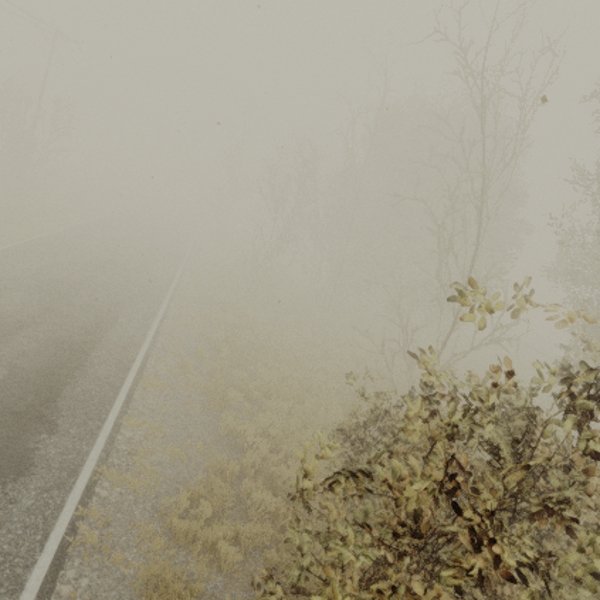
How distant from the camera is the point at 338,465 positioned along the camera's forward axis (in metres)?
8.37

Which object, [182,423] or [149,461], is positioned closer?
[149,461]

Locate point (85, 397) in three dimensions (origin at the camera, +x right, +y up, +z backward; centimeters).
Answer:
(-499, -226, -1068)

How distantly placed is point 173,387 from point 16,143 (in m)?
26.4

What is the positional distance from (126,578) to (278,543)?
9.52 feet

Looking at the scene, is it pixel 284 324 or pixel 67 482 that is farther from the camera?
pixel 284 324

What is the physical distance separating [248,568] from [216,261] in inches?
1052

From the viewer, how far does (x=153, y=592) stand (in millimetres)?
6879

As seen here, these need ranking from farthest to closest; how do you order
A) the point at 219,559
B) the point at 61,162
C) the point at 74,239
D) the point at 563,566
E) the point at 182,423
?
the point at 61,162 > the point at 74,239 > the point at 182,423 > the point at 219,559 > the point at 563,566

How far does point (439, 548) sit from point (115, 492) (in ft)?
20.3

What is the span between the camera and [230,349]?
1752cm

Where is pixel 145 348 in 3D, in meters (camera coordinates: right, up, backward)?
(-4.94, -1.52, -14.58)

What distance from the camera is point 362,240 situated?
28.9 meters

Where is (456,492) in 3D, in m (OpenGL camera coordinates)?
(1.09, -1.34, -3.23)

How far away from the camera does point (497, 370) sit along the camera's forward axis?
3.24 metres

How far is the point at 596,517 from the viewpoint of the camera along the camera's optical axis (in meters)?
4.87

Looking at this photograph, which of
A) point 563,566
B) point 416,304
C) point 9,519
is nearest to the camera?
point 563,566

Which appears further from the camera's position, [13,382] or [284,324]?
[284,324]

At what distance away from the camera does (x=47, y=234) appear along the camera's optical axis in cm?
2424

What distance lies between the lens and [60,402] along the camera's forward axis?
1015cm

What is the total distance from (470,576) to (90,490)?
7.13m
